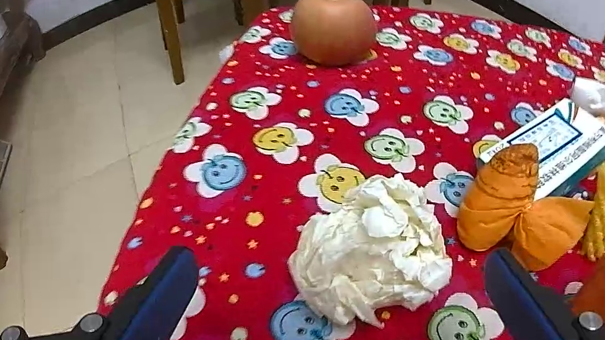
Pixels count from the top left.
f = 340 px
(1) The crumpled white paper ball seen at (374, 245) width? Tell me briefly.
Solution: Close to 6.5 cm.
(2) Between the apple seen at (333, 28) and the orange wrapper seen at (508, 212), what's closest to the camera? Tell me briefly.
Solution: The orange wrapper.
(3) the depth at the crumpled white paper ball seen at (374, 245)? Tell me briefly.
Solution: 13.0 cm or so.
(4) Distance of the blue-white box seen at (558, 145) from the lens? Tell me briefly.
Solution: Its depth is about 18.0 cm.
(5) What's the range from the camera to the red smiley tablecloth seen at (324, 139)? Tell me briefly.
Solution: Somewhere near 22.6 cm.
